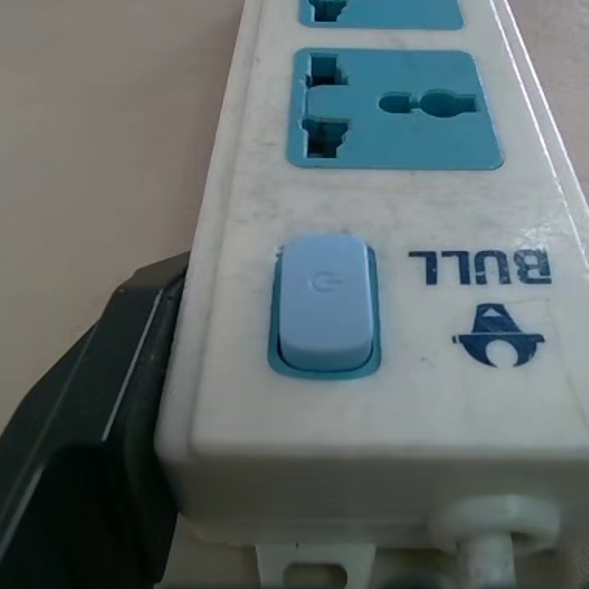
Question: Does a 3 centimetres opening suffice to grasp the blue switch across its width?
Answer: Yes

